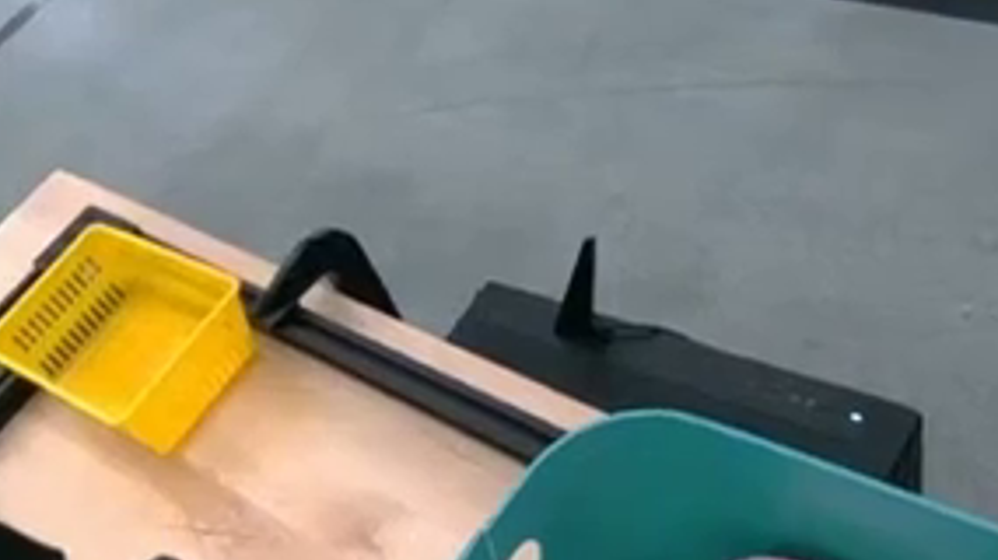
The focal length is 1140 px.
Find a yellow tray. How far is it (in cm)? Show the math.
Pixel: (127, 337)
Opposite edges: (81, 407), (170, 252)
Size in pixels = √((170 − 81)² + (407 − 252)²) = 179 px
Actual size ≈ 11.8 cm
Distance from the camera = focal length × actual size ÷ size in pixels = 1140 × 11.8 ÷ 179 = 75.2 cm
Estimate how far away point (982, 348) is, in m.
1.56
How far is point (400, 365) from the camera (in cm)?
65.7
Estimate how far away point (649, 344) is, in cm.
107.0
